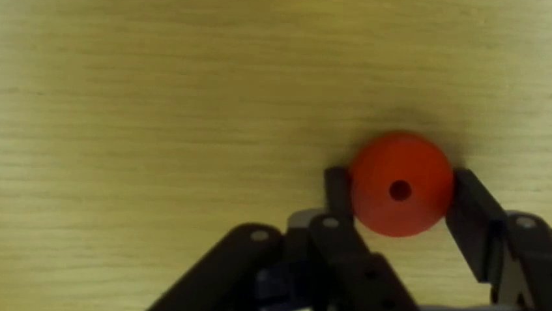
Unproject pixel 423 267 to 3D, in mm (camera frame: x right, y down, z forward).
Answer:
(56, 43, 181)

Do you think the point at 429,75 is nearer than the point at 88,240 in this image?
Yes

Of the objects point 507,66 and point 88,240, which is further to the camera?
point 88,240

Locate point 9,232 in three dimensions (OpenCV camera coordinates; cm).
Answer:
(-9.6, 2.8, 18.4)

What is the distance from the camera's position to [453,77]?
154mm

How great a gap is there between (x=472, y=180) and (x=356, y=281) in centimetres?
7.5

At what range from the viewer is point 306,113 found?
161 mm

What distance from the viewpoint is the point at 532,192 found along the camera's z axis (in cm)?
16.7

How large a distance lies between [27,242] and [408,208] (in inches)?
5.45

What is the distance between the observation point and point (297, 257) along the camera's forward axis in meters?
0.12

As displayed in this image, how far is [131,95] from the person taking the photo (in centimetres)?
16.3

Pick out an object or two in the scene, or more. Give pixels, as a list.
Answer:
- red ring [401, 185]

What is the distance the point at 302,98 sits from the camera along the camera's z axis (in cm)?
16.0

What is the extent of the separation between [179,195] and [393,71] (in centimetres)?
8.7

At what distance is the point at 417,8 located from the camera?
5.79 inches

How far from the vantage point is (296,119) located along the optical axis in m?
0.16

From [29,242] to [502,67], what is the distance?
17.9cm

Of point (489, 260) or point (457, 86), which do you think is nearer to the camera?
point (489, 260)
